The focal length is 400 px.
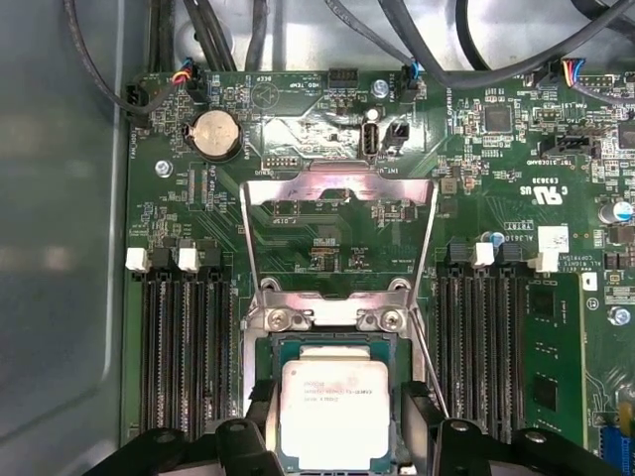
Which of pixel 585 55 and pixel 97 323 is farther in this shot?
pixel 585 55

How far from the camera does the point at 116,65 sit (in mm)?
166

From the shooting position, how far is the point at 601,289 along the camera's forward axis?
0.17m

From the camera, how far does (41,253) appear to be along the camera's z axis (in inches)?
4.84

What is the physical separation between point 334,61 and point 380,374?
0.14m

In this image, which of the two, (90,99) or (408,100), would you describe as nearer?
(90,99)

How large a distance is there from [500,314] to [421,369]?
0.131 feet

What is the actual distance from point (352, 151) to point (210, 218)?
0.07 m

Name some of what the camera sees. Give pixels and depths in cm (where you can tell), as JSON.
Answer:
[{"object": "cpu cover", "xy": [337, 187], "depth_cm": 16.8}, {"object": "thin wire locking lever", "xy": [429, 360]}]

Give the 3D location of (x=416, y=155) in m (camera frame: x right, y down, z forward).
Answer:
(0.044, -0.038, 0.171)

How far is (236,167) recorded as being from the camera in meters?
0.17

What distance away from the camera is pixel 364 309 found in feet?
0.53

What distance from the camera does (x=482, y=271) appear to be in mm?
159

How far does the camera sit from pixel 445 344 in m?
0.16

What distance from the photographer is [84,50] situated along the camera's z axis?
135mm

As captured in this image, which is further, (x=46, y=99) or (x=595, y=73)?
(x=595, y=73)

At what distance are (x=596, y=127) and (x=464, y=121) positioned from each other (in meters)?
0.06

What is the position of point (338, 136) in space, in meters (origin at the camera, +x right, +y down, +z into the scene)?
(0.010, -0.046, 0.172)
